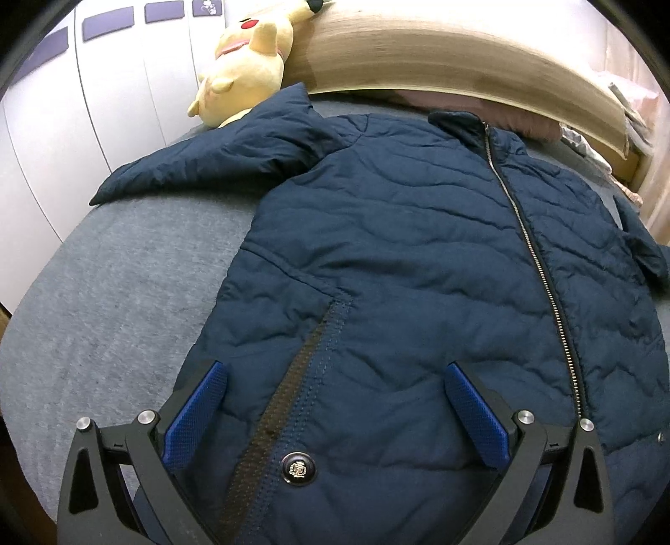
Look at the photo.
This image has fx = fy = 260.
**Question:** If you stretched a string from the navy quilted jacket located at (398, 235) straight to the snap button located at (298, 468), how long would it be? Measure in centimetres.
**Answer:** 13.6

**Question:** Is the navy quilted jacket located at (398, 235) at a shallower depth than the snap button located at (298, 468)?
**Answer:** no

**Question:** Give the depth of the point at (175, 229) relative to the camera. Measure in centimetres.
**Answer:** 18.9

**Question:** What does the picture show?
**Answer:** A dark padded jacket lies spread on a grey surface in front of two gripper fingers, with a yellow plush toy behind it.

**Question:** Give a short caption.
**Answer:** Navy jacket laid out on a bed-like surface

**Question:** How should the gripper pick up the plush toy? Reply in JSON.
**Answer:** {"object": "yellow plush toy", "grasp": "close gently around the body", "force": "light", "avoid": "pulling on the ears"}

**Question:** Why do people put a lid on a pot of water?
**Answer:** It traps heat so the water boils sooner.

